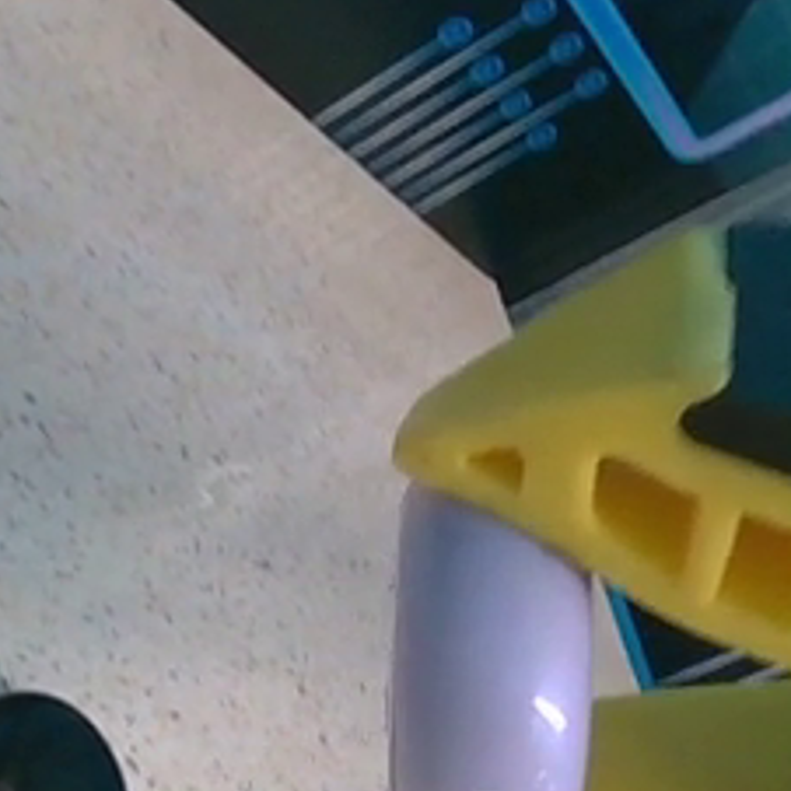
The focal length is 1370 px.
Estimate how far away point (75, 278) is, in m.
0.424
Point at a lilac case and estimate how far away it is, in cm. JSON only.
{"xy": [481, 663], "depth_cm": 13.0}
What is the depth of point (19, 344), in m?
0.381
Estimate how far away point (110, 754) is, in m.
0.310
